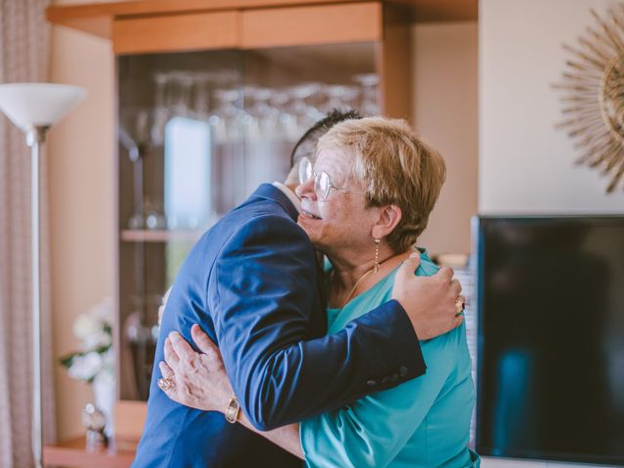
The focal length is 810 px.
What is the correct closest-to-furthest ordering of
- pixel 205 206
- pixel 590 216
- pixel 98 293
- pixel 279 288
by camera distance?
pixel 279 288 < pixel 590 216 < pixel 205 206 < pixel 98 293

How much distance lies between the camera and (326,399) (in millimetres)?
1240

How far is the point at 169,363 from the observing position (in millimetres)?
1446

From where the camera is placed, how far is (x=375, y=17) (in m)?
2.60

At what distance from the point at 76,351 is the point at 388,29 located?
6.32 feet

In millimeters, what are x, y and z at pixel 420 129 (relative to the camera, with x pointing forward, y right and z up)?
(3107, 415, 402)

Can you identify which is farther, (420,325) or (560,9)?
(560,9)

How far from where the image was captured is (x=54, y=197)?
11.6 feet

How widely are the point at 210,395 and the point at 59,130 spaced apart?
2430 mm

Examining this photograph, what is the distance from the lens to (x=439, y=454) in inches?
56.6

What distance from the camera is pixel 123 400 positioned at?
9.66ft

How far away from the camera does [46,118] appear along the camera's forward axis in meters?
2.56

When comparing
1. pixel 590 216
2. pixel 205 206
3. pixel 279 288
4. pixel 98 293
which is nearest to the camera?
pixel 279 288

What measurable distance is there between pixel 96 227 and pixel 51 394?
740 mm

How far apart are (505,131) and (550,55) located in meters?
0.27

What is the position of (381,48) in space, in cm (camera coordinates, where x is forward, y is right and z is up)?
(264, 23, 60)

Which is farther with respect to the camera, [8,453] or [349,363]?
[8,453]

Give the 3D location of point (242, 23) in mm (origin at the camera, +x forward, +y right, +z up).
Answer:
(2755, -235, 715)

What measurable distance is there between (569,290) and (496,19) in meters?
0.88

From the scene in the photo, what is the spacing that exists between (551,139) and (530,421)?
86 centimetres

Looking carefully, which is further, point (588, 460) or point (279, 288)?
point (588, 460)

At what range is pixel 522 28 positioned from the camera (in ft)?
8.27

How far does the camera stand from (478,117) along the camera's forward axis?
120 inches
